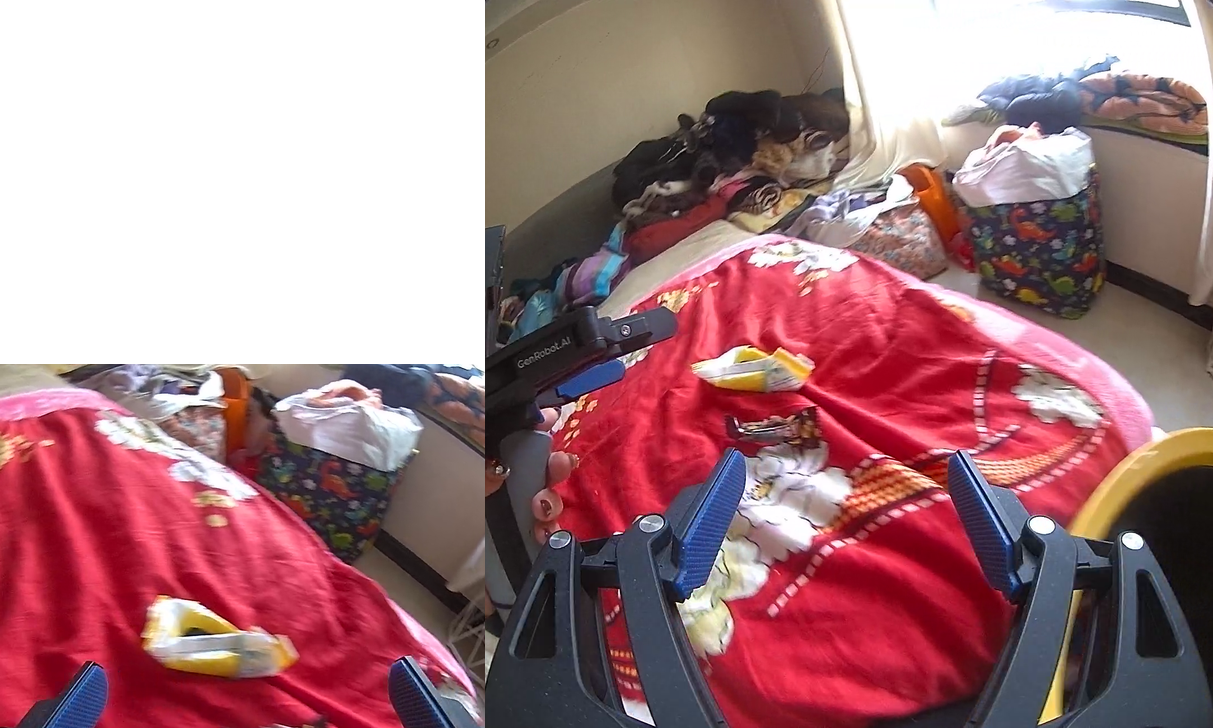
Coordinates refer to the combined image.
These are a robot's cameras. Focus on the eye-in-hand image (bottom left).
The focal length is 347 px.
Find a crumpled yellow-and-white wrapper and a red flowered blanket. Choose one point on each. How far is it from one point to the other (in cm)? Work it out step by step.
Crumpled yellow-and-white wrapper: pixel (212, 644), depth ≈ 22.2 cm
Red flowered blanket: pixel (47, 607), depth ≈ 20.7 cm
Gap in the image plane ≈ 11.5 cm
Depth gap = 22.2 - 20.7 = 1.5 cm
Straight-line distance = √(gap in the image plane² + depth gap²) = √(11.5² + 1.5²) = 11.6 cm
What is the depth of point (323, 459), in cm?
104.0
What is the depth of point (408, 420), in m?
1.044
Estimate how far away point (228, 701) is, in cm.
21.4
